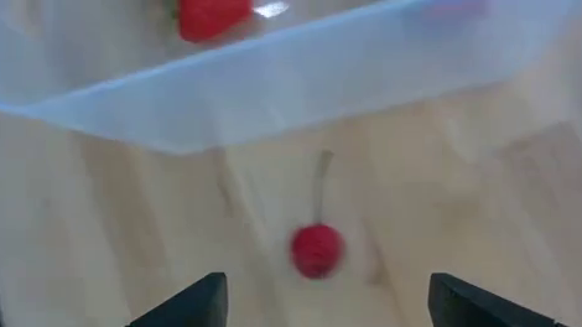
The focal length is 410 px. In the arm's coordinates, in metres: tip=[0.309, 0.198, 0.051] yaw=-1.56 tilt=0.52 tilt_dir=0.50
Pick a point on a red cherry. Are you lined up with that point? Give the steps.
Red cherry: at (318, 245)
Where the gripper would land: (366, 280)
Gap right in the picture ≈ -0.019 m
Gap up in the picture ≈ 0.014 m
Picture right, in the arm's axes = (cos(yaw), sin(yaw)) = (cos(-1.56), sin(-1.56)) = (0.011, -1.000)
Picture up, in the arm's axes = (-sin(yaw), cos(yaw)) = (1.000, 0.011)
Move = gap right * picture right + gap up * picture up = -0.019 * (0.011, -1.000) + 0.014 * (1.000, 0.011) = (0.014, 0.019) m
Goal = tip + move = (0.309, 0.198) + (0.014, 0.019) = (0.323, 0.217) m
Distance to move = sqrt(0.014^2 + 0.019^2) = 0.024 m
Lined up (within 0.02 m)? 0.024 >= 0.02, so no
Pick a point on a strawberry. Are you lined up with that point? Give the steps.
Strawberry: at (213, 20)
Where the gripper would land: (366, 280)
Gap right in the picture ≈ -0.057 m
Gap up in the picture ≈ 0.106 m
Picture right, in the arm's axes = (cos(yaw), sin(yaw)) = (cos(-1.56), sin(-1.56)) = (0.011, -1.000)
Picture up, in the arm's axes = (-sin(yaw), cos(yaw)) = (1.000, 0.011)
Move = gap right * picture right + gap up * picture up = -0.057 * (0.011, -1.000) + 0.106 * (1.000, 0.011) = (0.105, 0.058) m
Goal = tip + move = (0.309, 0.198) + (0.105, 0.058) = (0.414, 0.256) m
Distance to move = sqrt(0.105^2 + 0.058^2) = 0.120 m
Lined up (within 0.02 m)? 0.120 >= 0.02, so no
